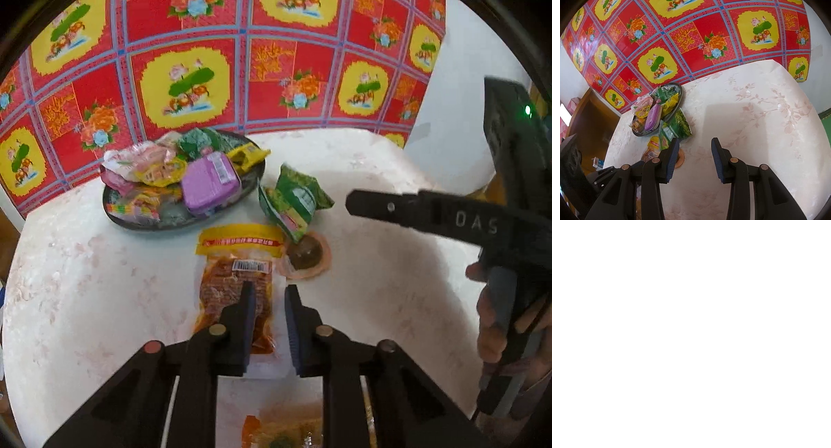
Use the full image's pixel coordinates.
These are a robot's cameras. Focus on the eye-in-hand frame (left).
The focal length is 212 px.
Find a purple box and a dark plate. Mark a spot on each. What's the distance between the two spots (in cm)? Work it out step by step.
Purple box: pixel (211, 183), depth ≈ 15.9 cm
Dark plate: pixel (131, 224), depth ≈ 14.6 cm
Difference in the image plane ≈ 7.4 cm
Depth difference = 15.9 − 14.6 = 1.3 cm
Distance = √(difference in the image plane² + depth difference²) = √(7.4² + 1.3²) = 7.5 cm
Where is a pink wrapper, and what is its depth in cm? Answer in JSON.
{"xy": [305, 256], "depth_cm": 15.0}
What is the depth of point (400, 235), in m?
0.179
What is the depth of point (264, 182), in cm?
21.2
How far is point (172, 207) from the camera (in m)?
0.172
